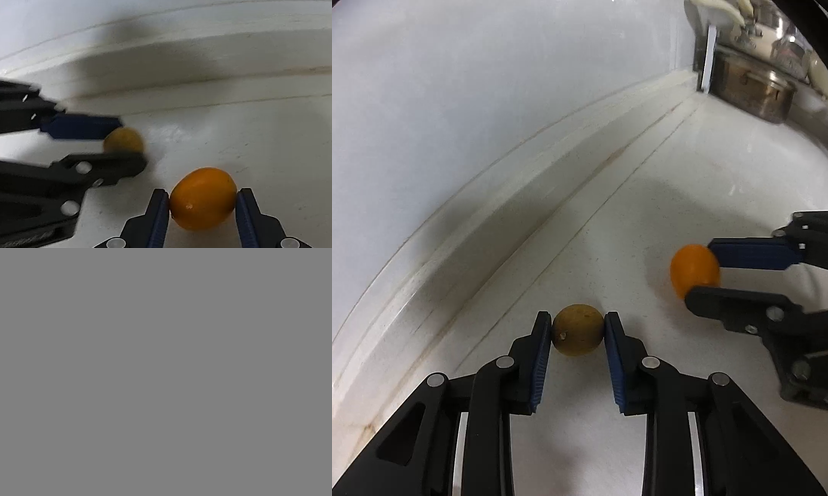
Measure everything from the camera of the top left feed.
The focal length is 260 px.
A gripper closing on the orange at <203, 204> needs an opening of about 1.3 inches.
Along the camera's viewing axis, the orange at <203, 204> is 4.3 inches out.
